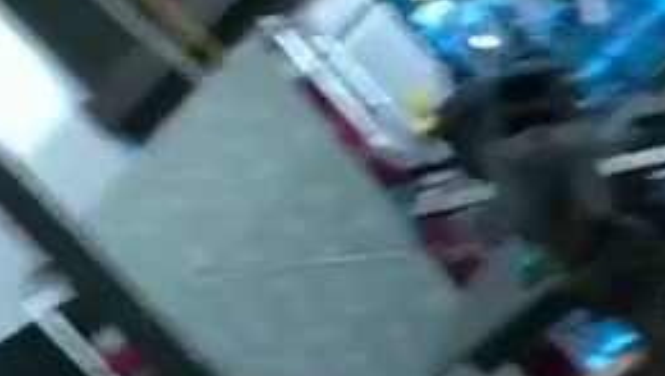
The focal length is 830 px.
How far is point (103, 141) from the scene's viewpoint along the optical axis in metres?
3.393

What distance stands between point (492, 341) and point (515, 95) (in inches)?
27.33

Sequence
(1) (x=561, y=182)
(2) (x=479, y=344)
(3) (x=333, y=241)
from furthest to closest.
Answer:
(3) (x=333, y=241), (2) (x=479, y=344), (1) (x=561, y=182)

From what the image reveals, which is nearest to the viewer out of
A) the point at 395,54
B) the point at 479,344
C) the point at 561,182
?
the point at 561,182

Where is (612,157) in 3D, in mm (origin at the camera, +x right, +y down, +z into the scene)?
(183, -20, 531)

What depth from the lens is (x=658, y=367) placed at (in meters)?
0.686

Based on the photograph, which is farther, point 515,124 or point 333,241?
point 333,241

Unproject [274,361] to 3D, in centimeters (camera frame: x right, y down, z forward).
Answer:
(-16.5, 51.5, 245.2)

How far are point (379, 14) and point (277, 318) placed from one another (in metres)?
1.242

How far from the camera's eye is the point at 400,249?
2.363 meters

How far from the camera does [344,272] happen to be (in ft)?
7.864

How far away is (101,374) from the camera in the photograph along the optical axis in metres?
2.611

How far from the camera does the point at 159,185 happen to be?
8.111ft

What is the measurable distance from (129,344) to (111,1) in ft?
9.290

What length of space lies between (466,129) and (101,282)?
0.372 meters

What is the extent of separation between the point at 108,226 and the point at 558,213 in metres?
2.140

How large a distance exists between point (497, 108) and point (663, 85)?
737 mm

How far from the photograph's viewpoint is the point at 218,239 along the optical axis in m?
2.448

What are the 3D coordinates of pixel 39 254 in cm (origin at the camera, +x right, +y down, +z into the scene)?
(-25.5, 6.1, 76.9)

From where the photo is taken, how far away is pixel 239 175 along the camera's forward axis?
2423 millimetres

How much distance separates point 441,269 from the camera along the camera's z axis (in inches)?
92.49

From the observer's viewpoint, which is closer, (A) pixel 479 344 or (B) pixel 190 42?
(A) pixel 479 344

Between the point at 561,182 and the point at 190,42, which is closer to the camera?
the point at 561,182
